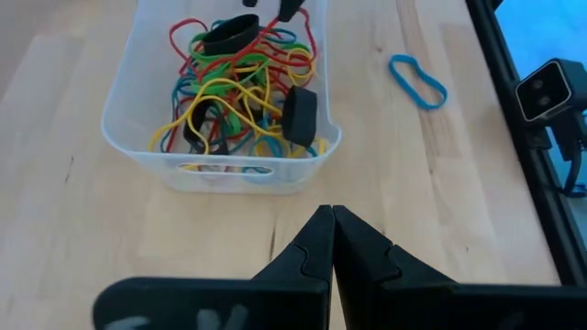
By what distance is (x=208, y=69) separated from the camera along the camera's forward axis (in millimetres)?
255

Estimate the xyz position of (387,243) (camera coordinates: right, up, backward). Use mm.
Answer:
(23, -19, -75)

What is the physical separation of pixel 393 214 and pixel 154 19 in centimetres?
29.9

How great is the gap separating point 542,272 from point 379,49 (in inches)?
9.96

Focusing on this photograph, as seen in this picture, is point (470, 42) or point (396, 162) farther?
point (470, 42)

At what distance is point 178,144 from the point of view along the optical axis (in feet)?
0.82

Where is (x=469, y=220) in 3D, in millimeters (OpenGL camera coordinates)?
(145, -44, -247)

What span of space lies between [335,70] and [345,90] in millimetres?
27

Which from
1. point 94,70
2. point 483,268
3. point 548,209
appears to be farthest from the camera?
point 94,70

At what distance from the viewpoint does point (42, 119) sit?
250mm

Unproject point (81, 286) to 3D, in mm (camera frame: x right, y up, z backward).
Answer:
(-147, -81, -201)

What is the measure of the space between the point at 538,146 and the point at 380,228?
180 millimetres

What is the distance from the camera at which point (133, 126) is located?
21.7cm

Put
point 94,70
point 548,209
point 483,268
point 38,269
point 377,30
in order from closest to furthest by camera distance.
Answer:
point 38,269 → point 483,268 → point 548,209 → point 94,70 → point 377,30

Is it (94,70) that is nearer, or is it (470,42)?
(94,70)

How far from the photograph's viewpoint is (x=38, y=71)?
270mm

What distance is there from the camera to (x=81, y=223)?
0.22 metres

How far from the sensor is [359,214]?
24.1 centimetres

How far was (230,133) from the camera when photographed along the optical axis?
0.799ft

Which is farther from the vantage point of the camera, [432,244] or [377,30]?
[377,30]

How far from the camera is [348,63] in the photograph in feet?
1.01

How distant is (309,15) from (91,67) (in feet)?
0.75
